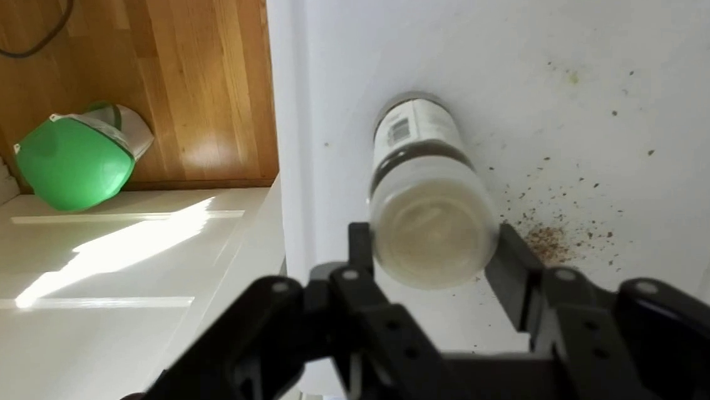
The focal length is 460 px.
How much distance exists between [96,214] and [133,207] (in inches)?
3.82

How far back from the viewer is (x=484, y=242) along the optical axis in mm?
157

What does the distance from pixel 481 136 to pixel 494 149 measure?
0.42 inches

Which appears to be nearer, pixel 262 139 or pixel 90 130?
pixel 90 130

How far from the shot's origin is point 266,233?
827 millimetres

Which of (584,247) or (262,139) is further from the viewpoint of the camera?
(262,139)

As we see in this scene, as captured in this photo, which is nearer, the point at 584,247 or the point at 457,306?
the point at 584,247

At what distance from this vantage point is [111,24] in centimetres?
119.9

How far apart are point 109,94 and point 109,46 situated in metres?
0.14

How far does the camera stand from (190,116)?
4.247ft

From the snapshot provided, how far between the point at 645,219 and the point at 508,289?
7.16 inches

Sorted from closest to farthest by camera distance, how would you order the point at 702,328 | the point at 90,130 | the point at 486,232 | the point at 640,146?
the point at 702,328 < the point at 486,232 < the point at 640,146 < the point at 90,130

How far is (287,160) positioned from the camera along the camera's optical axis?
0.27 meters

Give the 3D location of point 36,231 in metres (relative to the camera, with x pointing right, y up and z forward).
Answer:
(-0.856, -0.085, 1.213)

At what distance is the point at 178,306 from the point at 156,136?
0.65 m

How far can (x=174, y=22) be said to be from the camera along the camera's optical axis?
3.881 feet

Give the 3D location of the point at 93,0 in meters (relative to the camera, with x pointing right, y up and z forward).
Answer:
(-0.674, 0.515, 1.177)

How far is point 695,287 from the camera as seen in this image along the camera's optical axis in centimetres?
29.7

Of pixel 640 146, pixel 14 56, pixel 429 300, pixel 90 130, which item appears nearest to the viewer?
pixel 640 146

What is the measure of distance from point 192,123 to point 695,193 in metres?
1.25

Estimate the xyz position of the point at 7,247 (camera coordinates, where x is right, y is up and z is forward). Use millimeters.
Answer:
(-885, -120, 1148)

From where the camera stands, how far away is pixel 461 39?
23.9 centimetres

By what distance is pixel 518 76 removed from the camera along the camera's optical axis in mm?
246
